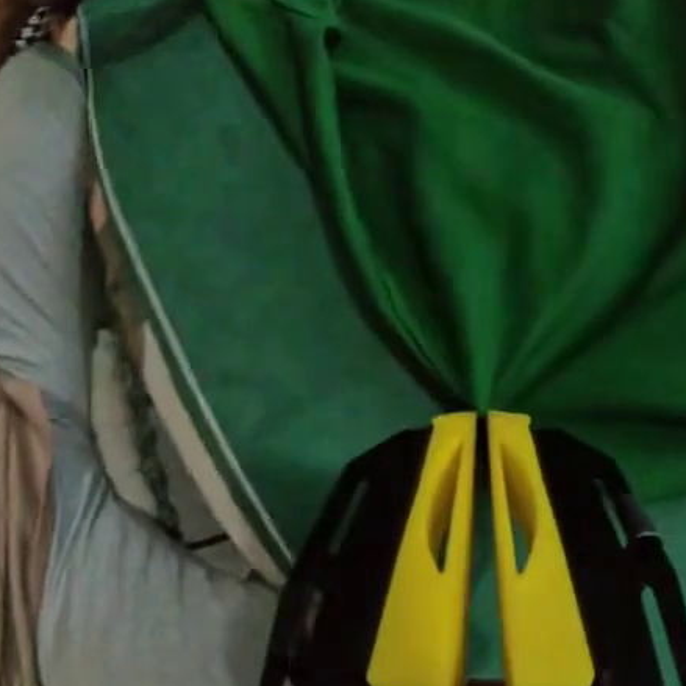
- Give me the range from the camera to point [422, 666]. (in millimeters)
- roughly 55 mm
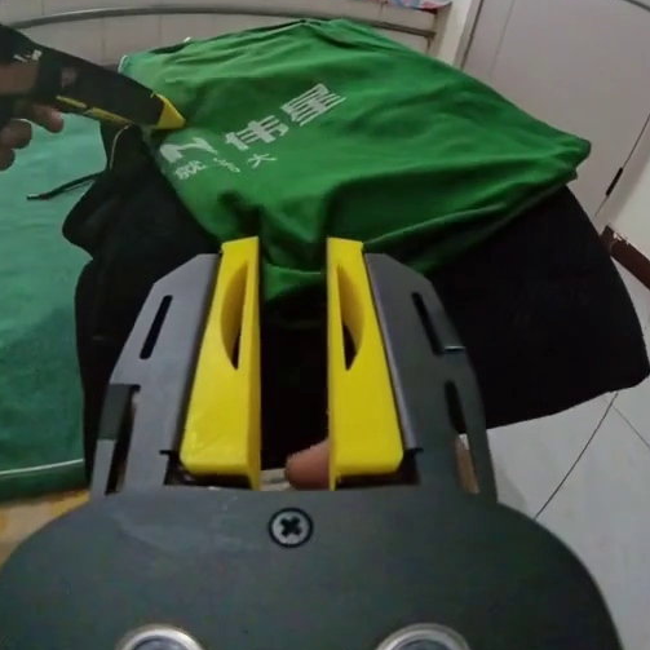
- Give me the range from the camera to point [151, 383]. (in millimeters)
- roughly 75 mm
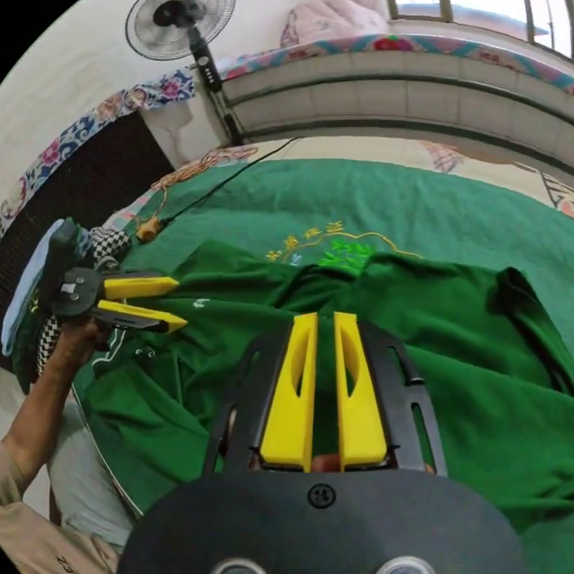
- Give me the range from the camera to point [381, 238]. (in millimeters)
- roughly 345 mm
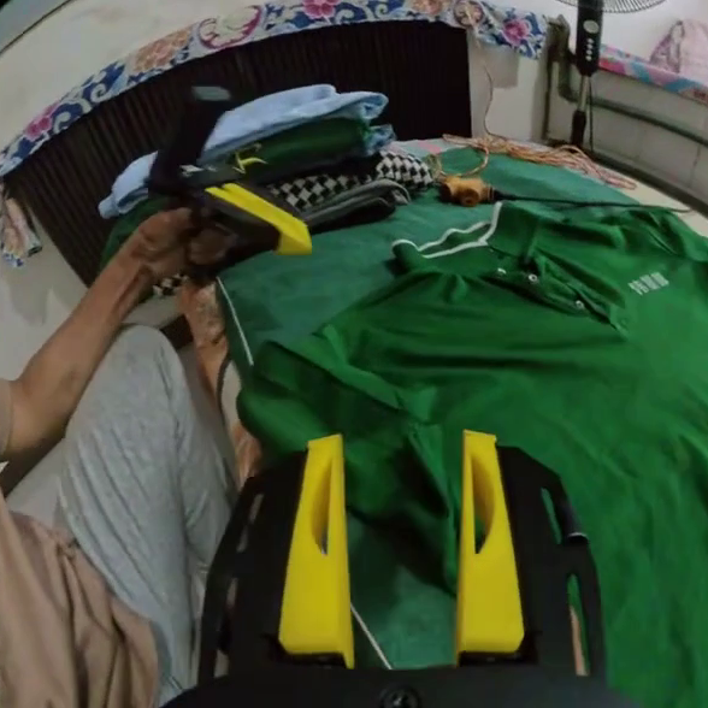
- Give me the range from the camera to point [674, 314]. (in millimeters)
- roughly 308 mm
